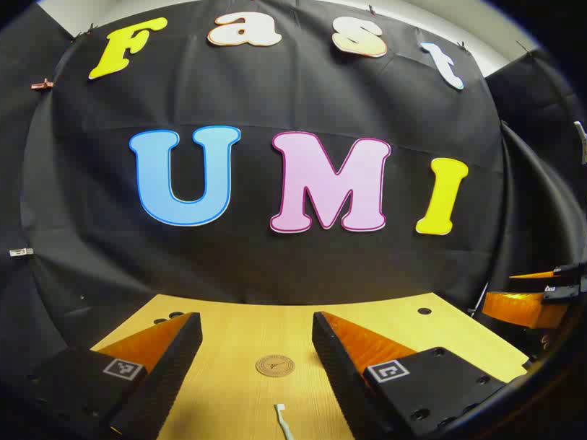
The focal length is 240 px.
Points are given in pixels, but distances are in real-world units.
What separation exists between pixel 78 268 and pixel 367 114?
1112mm

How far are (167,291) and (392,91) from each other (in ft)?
3.55

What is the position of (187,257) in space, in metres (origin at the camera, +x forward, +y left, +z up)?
(0.660, 0.328, -0.136)

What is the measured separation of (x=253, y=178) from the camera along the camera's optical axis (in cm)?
61.9

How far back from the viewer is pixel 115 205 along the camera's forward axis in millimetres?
580

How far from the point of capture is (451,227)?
730 mm

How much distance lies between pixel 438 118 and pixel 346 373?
85.7cm

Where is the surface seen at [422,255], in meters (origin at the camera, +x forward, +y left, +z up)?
(0.757, -0.484, -0.150)

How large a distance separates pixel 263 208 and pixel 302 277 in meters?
0.28

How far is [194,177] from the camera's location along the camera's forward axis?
23.33 inches

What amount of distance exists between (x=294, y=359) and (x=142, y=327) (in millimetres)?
439

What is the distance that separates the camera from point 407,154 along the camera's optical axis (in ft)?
2.16

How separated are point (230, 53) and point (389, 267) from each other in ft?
3.15

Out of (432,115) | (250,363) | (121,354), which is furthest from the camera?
(432,115)

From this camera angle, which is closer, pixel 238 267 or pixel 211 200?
pixel 211 200

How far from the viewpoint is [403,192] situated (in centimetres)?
68.7

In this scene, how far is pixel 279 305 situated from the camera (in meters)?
0.77

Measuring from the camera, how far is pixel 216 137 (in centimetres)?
57.5

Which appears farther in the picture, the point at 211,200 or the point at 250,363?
the point at 211,200

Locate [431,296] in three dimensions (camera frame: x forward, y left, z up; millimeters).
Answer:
(820, -605, -368)

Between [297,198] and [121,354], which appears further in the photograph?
[297,198]

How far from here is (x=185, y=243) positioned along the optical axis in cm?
64.5

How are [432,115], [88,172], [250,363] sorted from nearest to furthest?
[250,363] < [88,172] < [432,115]
